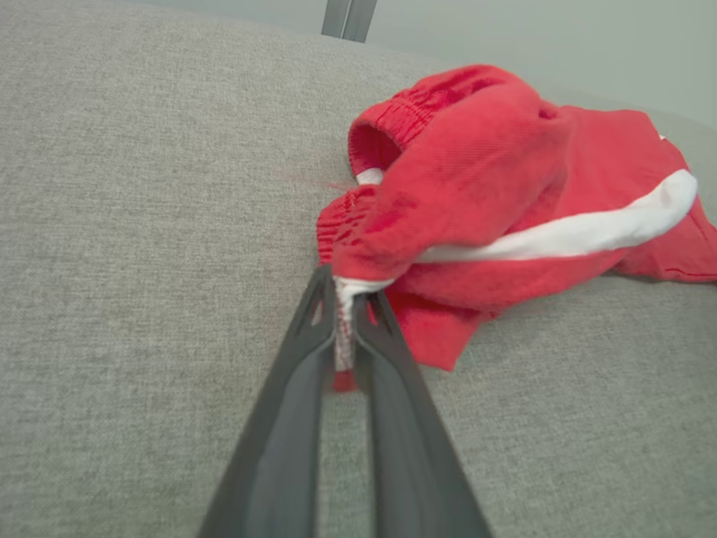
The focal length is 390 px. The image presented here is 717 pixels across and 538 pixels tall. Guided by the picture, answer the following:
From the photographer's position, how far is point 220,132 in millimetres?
183

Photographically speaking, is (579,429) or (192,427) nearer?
(192,427)

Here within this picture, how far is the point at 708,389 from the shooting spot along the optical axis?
0.601 feet

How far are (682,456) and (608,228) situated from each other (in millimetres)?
101

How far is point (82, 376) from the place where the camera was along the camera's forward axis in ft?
0.348

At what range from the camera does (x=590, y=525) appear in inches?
5.18

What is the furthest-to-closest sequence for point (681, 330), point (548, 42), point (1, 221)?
point (548, 42), point (681, 330), point (1, 221)

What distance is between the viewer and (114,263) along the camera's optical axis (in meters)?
0.127

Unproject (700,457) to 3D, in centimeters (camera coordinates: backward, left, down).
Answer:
(-16.1, -14.0, 7.7)

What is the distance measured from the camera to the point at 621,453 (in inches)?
5.90

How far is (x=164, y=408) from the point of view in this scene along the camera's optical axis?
10.9cm

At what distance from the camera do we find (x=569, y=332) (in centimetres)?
17.4

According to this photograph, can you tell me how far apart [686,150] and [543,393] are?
1.267 feet

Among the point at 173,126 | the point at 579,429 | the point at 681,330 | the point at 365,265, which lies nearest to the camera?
the point at 365,265

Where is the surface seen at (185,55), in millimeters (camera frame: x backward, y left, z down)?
(-222, 105, -131)

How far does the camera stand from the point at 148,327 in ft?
0.391

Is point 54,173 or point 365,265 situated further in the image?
point 54,173

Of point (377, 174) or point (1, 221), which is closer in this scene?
point (1, 221)

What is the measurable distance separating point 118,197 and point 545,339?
0.184m

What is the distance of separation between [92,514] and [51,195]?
11.2cm

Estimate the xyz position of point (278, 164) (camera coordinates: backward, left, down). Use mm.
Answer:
(-180, 38, -50)

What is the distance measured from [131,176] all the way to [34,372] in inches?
3.30

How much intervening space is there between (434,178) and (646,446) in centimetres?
14.6
